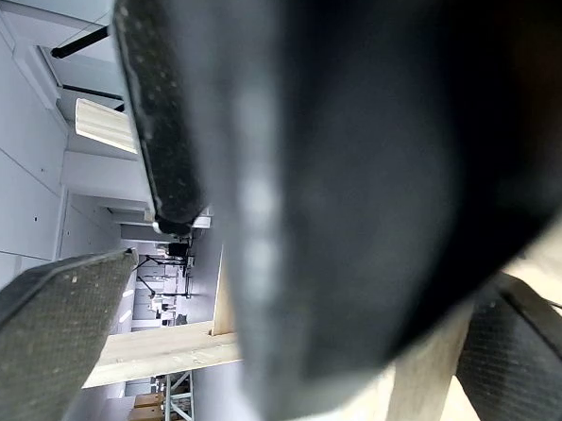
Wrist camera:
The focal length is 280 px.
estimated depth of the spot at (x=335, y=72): 4.0 centimetres
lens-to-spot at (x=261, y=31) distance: 3.9 centimetres
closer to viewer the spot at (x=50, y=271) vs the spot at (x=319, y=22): The spot at (x=319, y=22)
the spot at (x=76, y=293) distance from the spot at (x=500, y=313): 9.5 centimetres
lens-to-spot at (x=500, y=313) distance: 6.0 centimetres
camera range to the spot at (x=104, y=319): 7.6 centimetres
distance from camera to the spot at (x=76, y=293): 6.5 centimetres
